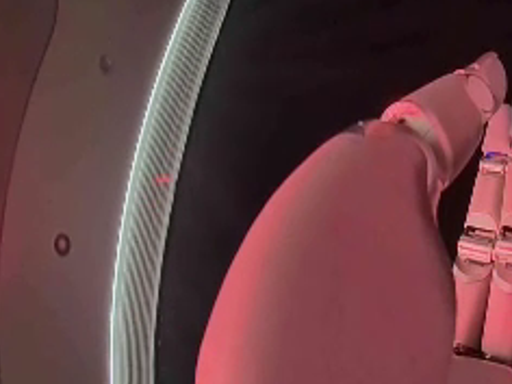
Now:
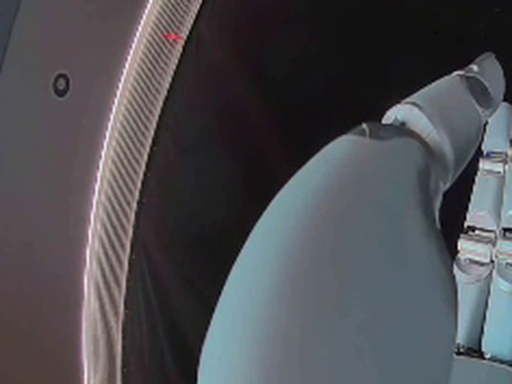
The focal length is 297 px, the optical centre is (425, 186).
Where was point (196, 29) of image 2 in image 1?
[185, 168]
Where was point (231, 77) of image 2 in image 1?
[223, 206]
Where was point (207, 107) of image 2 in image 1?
[206, 241]
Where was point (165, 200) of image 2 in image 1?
[180, 341]
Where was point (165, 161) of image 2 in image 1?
[175, 302]
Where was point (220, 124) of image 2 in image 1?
[220, 255]
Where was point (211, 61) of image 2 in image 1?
[203, 196]
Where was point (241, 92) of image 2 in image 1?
[236, 218]
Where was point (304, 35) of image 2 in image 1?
[285, 147]
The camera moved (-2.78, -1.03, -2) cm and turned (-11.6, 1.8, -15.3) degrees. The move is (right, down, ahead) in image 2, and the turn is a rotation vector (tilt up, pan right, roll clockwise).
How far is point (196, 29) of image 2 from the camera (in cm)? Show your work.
Same point in image 1: (185, 168)
Lens distortion: too large to triangulate
Depth ≈ 102.7 cm
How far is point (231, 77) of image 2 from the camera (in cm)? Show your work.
Same point in image 1: (223, 206)
Lens distortion: too large to triangulate
Depth ≈ 88.6 cm
